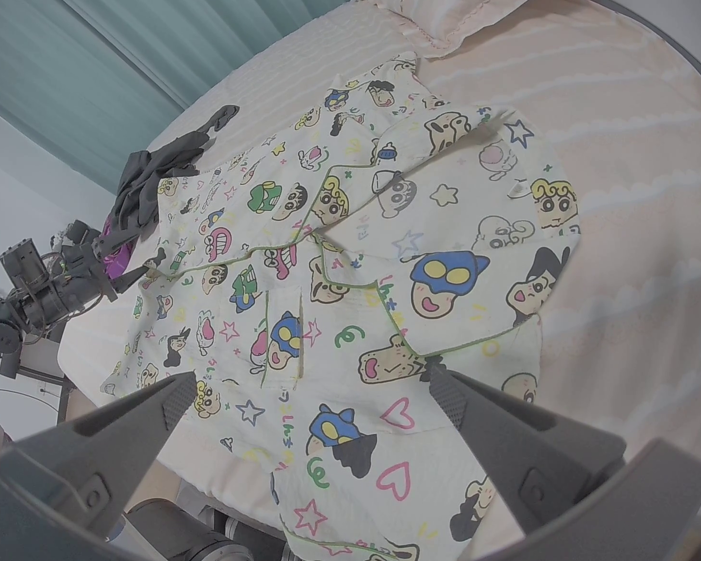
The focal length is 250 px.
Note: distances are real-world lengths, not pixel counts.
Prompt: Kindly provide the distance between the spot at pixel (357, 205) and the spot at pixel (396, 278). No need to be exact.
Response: 9 centimetres

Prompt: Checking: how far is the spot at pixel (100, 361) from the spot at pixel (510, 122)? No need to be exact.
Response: 79 centimetres

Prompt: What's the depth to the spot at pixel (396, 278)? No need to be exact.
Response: 18 centimetres

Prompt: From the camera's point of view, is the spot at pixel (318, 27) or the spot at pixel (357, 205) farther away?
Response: the spot at pixel (318, 27)

